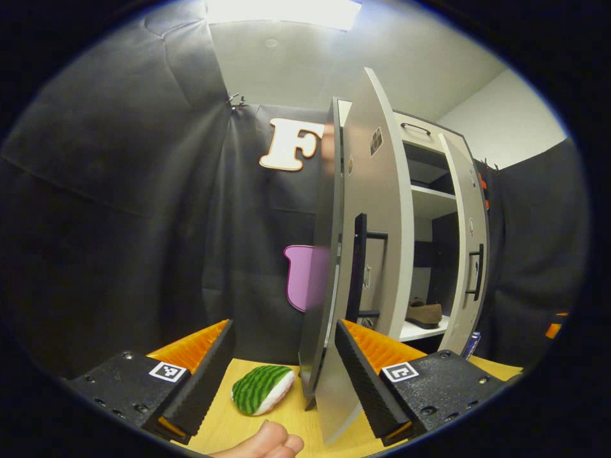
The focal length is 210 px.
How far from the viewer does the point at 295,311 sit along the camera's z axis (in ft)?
2.242

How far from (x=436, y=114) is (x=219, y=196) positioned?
216.6 centimetres

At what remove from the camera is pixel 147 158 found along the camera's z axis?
0.288 meters

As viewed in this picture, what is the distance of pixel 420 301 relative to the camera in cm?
51.8

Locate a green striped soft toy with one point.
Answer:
(262,390)

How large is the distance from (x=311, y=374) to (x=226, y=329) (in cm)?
38.4

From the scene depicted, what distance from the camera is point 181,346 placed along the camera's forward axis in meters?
0.082

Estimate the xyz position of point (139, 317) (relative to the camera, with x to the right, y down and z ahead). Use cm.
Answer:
(-31.1, 19.5, 25.4)

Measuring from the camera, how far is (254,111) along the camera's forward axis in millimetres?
778

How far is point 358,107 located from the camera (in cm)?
32.1

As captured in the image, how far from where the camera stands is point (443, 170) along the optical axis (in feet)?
1.913

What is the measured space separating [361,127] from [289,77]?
158.8cm

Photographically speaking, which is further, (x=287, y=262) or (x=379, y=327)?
(x=287, y=262)

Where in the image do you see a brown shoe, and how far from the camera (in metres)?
(424, 312), 0.454 metres

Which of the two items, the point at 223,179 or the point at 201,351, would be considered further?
the point at 223,179

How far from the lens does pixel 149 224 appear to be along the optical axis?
1.050ft

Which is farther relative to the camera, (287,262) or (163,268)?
(287,262)

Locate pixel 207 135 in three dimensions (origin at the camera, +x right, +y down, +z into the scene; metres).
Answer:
(-0.315, -0.355, 0.552)

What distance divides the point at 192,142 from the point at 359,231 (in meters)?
0.529
